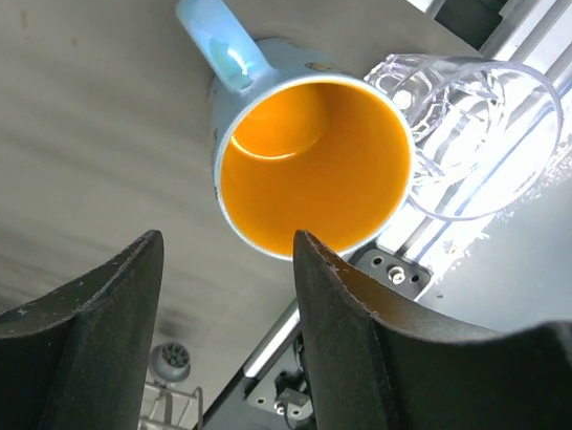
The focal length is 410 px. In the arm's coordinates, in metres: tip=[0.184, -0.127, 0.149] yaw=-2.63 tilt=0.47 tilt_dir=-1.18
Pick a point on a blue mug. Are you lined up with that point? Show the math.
Blue mug: pixel (313, 147)
Where the gripper would land: (225, 215)
Offset right in the picture ≈ 0.064 m
Offset up in the picture ≈ -0.011 m (measured in the arm's xy plane; from this camera angle, the point appears above the landing spot)
Picture right, in the arm's axes = (cos(yaw), sin(yaw)) = (cos(-2.63), sin(-2.63)) = (-0.872, -0.490)
Picture up, in the arm's axes = (-sin(yaw), cos(yaw)) = (0.490, -0.872)
Move = offset right × picture right + offset up × picture up = 0.064 × (-0.872, -0.490) + (-0.011) × (0.490, -0.872) = (-0.061, -0.022) m
Target = tip + move = (0.184, -0.127) + (-0.061, -0.022) = (0.123, -0.149) m
Distance to move = √((-0.061)² + (-0.022)²) = 0.065 m
Lined up (within 0.02 m)? 0.065 ≥ 0.02, so no
